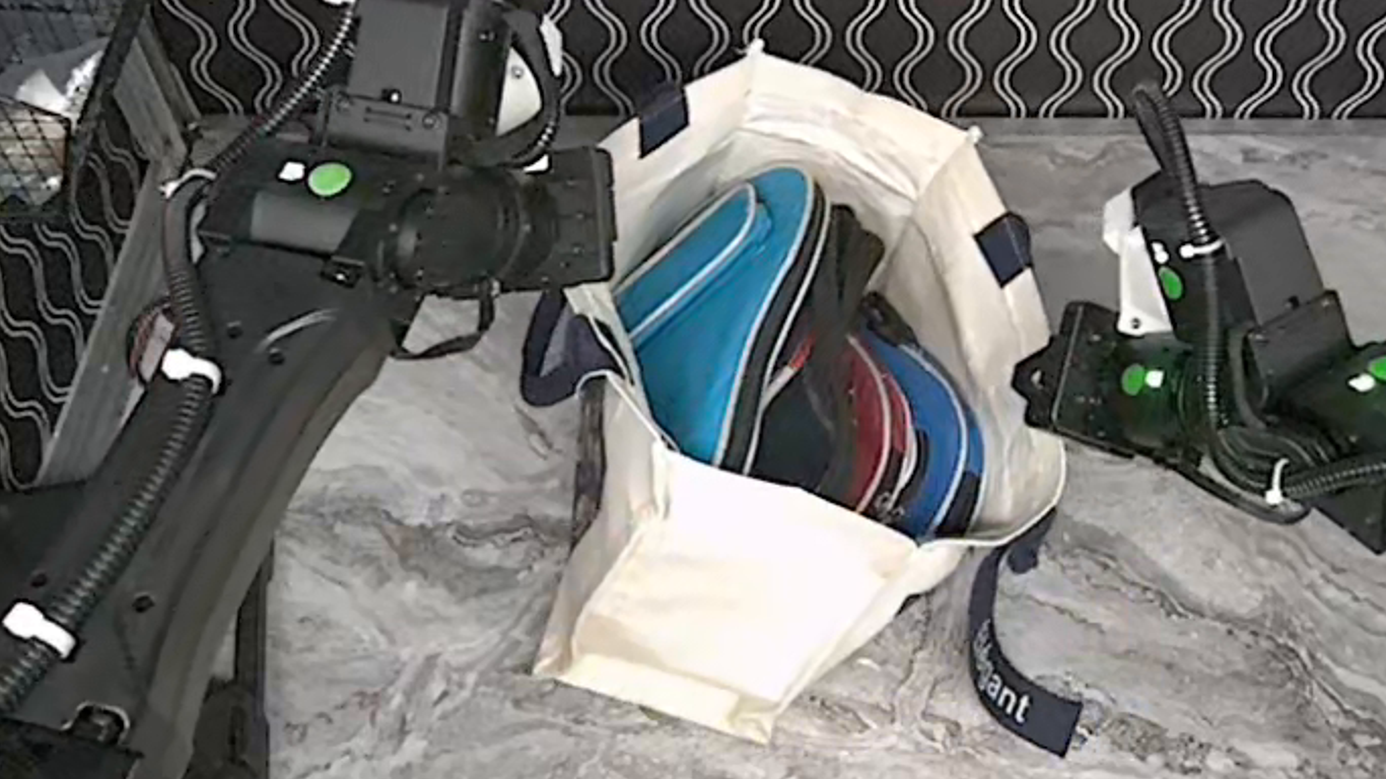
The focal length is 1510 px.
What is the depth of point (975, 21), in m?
1.198
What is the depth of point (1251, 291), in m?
0.639
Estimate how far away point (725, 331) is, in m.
0.825
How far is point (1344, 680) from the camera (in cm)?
93.9
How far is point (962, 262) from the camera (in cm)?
89.8
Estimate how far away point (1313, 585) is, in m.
0.974
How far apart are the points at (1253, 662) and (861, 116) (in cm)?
41.7
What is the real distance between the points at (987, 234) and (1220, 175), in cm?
39.7
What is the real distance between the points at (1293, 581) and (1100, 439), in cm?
30.2
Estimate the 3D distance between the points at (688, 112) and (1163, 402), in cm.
32.0
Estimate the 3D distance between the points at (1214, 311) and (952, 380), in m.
0.298
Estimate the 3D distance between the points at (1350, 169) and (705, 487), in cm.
70.0
